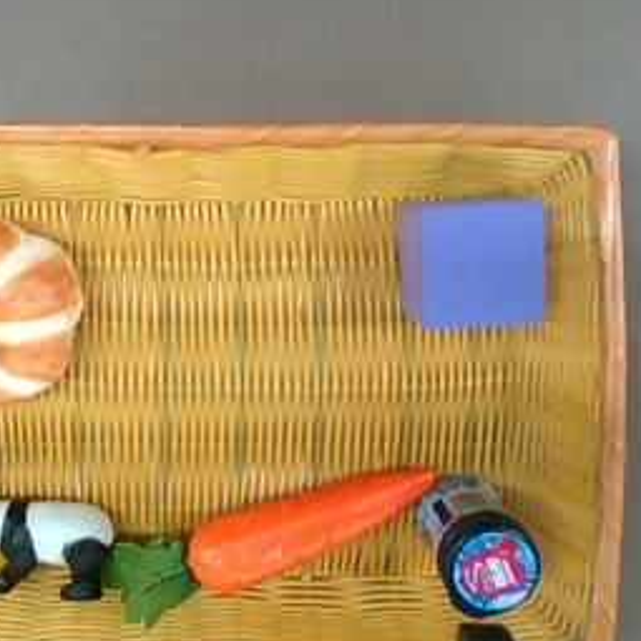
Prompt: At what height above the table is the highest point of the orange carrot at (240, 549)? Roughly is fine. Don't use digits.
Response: Four centimetres

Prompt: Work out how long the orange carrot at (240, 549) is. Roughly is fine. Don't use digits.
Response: Fourteen centimetres

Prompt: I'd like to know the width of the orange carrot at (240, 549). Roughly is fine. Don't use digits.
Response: Three centimetres

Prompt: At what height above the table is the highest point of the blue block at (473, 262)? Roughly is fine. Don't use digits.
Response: Seven centimetres

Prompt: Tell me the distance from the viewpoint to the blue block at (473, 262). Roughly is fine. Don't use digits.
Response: Forty-seven centimetres

